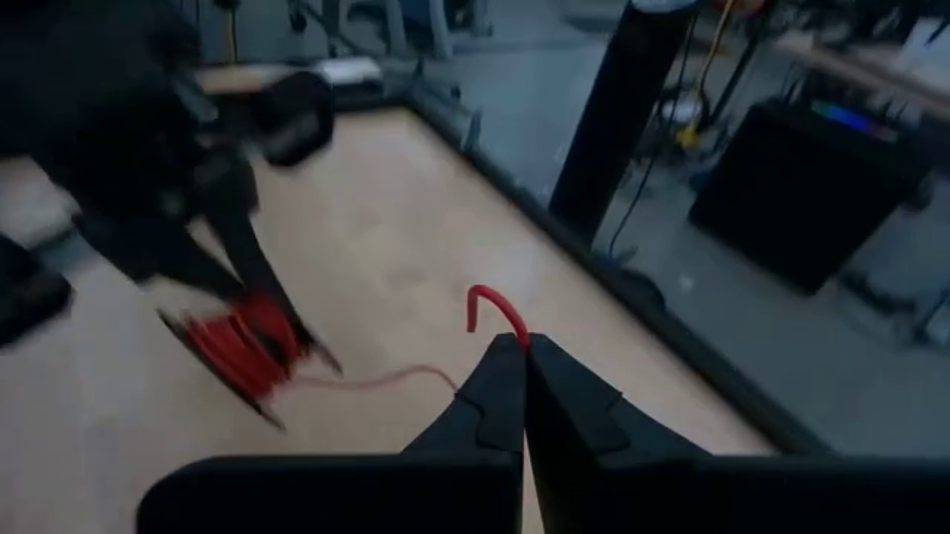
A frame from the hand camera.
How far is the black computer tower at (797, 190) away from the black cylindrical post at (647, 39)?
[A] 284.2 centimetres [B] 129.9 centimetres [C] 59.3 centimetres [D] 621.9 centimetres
[B] 129.9 centimetres
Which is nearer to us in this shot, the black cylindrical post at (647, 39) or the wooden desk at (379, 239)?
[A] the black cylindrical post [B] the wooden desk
[B] the wooden desk
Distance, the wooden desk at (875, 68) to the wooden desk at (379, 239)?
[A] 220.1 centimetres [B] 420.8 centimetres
[A] 220.1 centimetres
